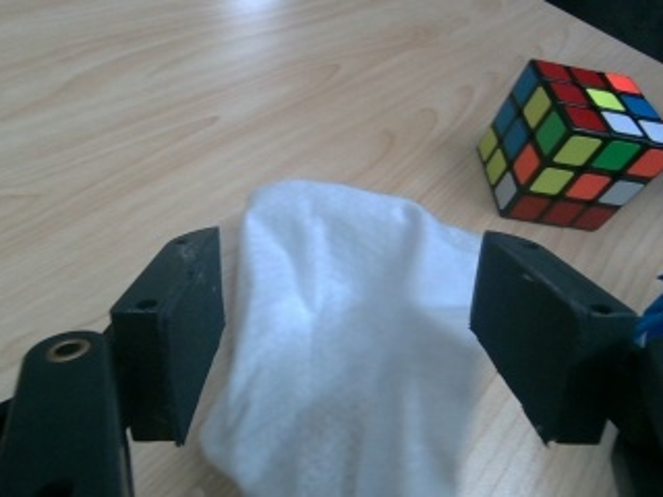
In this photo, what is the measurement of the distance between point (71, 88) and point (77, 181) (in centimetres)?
6.5

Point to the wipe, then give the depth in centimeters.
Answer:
(351,342), 16.1 centimeters

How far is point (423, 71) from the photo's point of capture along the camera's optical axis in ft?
1.00

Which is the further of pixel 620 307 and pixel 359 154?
pixel 359 154

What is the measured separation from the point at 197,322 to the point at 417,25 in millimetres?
334

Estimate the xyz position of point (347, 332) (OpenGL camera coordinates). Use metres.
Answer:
(0.005, -0.030, -0.163)

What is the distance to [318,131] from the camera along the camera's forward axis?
238mm

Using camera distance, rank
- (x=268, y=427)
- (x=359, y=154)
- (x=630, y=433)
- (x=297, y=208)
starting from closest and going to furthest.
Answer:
(x=630, y=433) < (x=268, y=427) < (x=297, y=208) < (x=359, y=154)

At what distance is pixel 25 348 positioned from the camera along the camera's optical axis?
0.449 feet

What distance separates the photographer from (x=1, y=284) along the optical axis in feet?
0.48

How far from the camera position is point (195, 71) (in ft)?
0.81

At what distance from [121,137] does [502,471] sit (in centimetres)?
20.4

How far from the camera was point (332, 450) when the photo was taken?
139 millimetres

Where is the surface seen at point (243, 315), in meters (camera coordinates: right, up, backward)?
(-0.031, -0.023, -0.155)

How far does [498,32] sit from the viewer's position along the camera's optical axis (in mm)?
373

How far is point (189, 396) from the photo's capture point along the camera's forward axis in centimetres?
7.7

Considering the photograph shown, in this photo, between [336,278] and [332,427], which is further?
[336,278]

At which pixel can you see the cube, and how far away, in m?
(579, 143), 0.195 m

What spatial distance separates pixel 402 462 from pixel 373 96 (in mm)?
205
